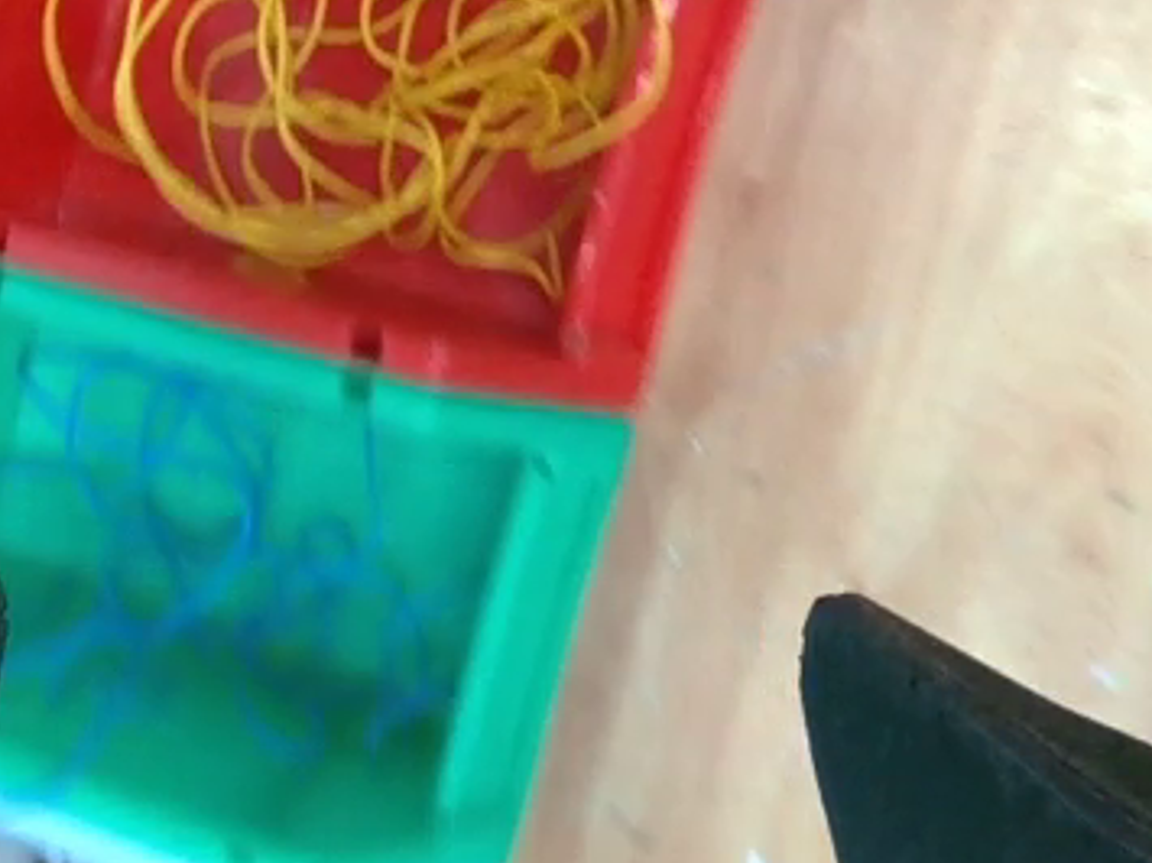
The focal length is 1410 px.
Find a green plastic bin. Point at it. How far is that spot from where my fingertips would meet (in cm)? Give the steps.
Where the fingertips would meet: at (394, 601), depth ≈ 14.9 cm
Green plastic bin: at (293, 751), depth ≈ 35.9 cm
Forward = object depth − fingertip depth = 35.9 − 14.9 = 21.0 cm
Right of the fingertips ≈ -2.7 cm
Down from the fingertips ≈ 6.4 cm
Distance = √(forward² + right² + down²) = √(21.0² + (-2.7)² + 6.4²) = 22.1 cm
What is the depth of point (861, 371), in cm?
34.9
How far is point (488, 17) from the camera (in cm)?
33.7
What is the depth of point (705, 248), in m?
0.35
